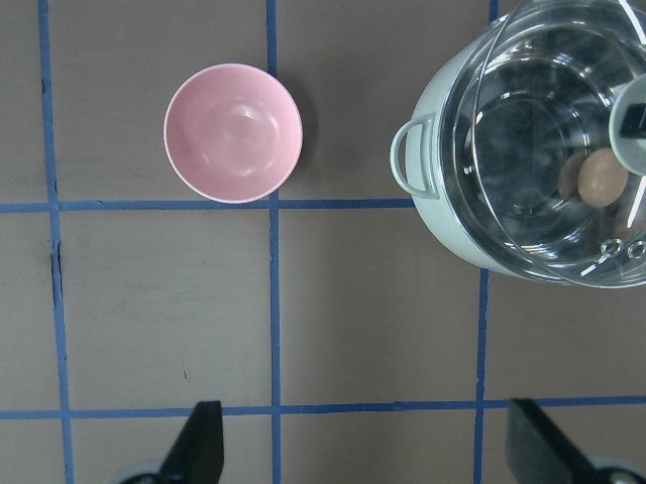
Input: What's the distance to the point at (370, 182) from the camera position, in centimetres? Answer in a sentence.
Output: Along the camera's viewing axis, the point at (370, 182) is 51.8cm out.
Input: From the point at (370, 182), how far is the point at (40, 158), in centimetres? Answer in a sentence.
Output: The point at (370, 182) and the point at (40, 158) sit about 35.8cm from each other.
Input: I need to know if the point at (284, 296) is closer than 120cm to the camera. (yes/no)
Output: yes
Input: How far from the point at (330, 287) is the point at (352, 342), in centimetres? Answer in a sentence.
Output: The direct distance between the point at (352, 342) and the point at (330, 287) works out to 6.9cm.
